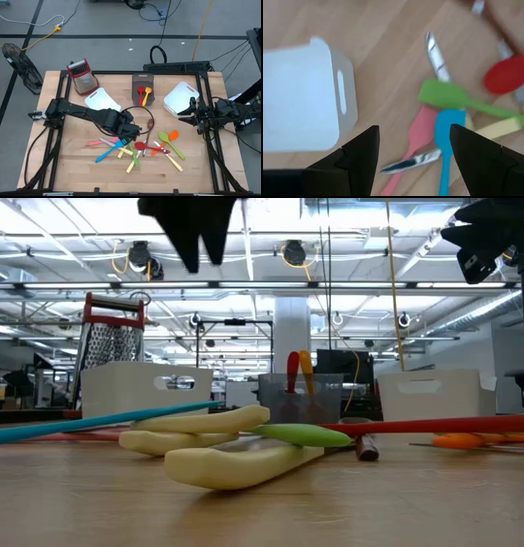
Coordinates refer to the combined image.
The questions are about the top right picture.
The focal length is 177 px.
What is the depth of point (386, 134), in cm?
28.4
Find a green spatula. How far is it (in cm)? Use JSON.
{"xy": [477, 106], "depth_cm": 24.1}
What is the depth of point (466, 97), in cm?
24.3
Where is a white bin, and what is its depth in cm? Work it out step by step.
Position in the image: (281, 103)
Edges: (287, 48), (290, 151)
Size in pixels = √((290 − 287)² + (151 − 48)²) = 103 px
Actual size ≈ 13.5 cm
Distance from the camera = focal length × actual size ÷ size in pixels = 177 × 13.5 ÷ 103 = 23.2 cm
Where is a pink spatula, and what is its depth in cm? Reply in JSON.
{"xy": [416, 133], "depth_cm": 27.2}
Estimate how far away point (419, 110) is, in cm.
27.1
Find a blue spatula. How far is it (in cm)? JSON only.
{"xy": [444, 141], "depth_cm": 24.0}
